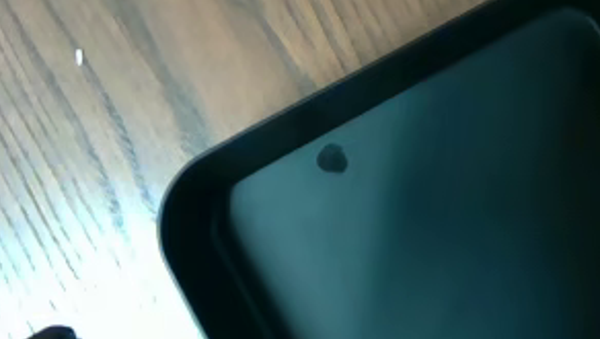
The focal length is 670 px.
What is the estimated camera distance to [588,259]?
0.248 metres

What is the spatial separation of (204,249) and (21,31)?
0.360ft

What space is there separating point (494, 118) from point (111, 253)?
0.153 metres

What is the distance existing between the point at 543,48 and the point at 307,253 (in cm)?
12.0

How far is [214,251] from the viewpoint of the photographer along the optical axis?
0.821 ft

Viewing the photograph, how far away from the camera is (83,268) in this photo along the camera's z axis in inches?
10.18

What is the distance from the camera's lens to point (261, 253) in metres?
0.253

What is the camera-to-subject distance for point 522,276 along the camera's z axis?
24.9 cm

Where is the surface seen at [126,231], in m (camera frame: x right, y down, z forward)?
(-0.064, 0.023, 0.258)

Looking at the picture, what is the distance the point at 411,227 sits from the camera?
251mm

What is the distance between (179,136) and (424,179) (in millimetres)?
94

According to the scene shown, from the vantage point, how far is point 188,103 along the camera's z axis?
259 mm

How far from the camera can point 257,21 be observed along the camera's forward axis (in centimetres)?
25.9

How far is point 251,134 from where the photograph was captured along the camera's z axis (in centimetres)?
21.9

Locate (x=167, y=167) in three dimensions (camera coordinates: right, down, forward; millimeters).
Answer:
(-49, -1, 258)

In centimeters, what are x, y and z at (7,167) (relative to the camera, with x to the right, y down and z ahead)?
(-10.8, -0.1, 26.1)

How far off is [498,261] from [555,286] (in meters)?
0.024

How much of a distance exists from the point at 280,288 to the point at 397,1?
0.390 ft
